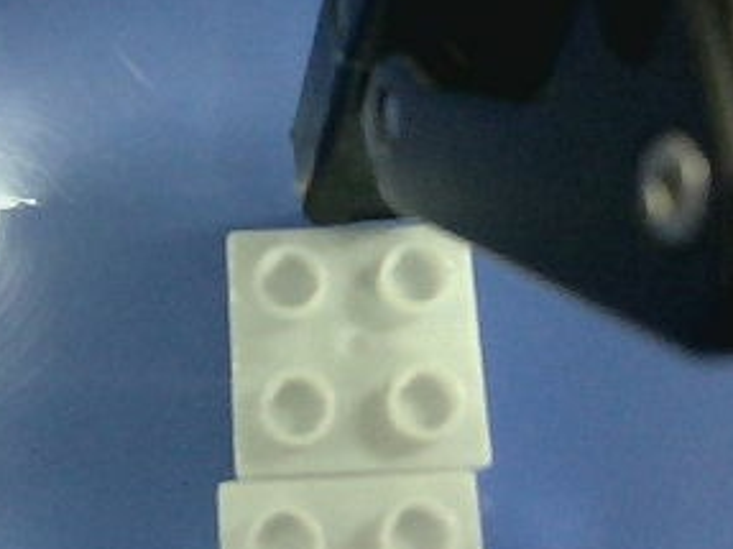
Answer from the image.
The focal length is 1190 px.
| distance between the surface at (310,397) and the surface at (670,379) | 0.06 meters |
| camera-to-surface at (598,185) distance | 0.07 meters |
| the surface at (251,200) camera depth | 0.18 meters |
| front-most of the surface at (670,379), the surface at (660,1) | the surface at (660,1) |
| the surface at (29,213) depth (from camera) | 0.18 meters |
| the surface at (157,476) distance to camera | 0.17 meters |
| the surface at (310,397) depth (from camera) | 0.15 meters |
